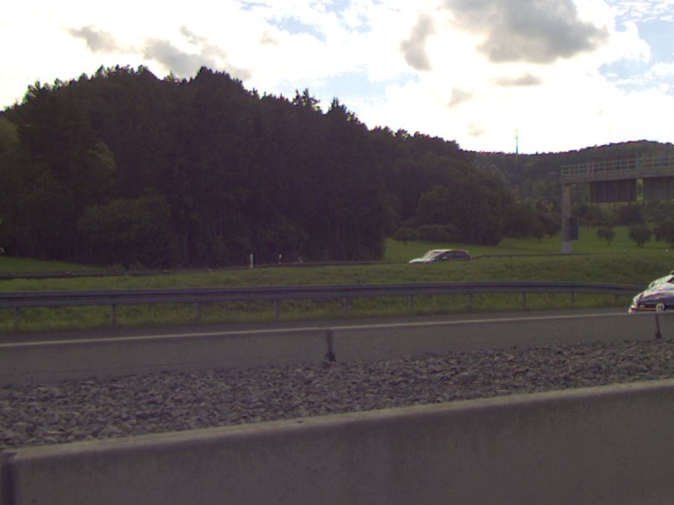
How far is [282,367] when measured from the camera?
17.2 ft

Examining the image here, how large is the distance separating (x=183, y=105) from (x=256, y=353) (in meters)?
72.3

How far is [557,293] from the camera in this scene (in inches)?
1157

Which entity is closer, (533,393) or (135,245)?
(533,393)

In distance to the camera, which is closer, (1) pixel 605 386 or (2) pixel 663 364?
(1) pixel 605 386

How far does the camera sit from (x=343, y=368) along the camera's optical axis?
5274mm

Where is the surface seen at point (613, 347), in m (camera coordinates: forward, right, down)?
(6.48, 2.04, 0.67)

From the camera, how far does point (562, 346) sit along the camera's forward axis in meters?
6.49

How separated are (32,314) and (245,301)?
7.20 metres

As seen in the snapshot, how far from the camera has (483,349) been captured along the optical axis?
6192mm

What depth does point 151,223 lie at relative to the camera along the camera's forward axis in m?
72.3

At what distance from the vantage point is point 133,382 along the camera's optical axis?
4737 mm

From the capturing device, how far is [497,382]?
4.94 m

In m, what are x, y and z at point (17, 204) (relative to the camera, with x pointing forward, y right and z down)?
(77.55, -29.43, -4.20)

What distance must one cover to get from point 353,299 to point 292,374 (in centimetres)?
2009

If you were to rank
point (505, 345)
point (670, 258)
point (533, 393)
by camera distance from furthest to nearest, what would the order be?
point (670, 258) → point (505, 345) → point (533, 393)

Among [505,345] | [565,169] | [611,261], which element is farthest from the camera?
[565,169]

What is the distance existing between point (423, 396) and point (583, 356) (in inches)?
65.2

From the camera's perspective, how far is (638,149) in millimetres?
73975

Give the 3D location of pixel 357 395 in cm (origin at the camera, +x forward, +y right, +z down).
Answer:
(452, 11, 72)

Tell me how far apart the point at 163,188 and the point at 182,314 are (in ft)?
191

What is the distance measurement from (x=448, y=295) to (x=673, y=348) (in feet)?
68.1
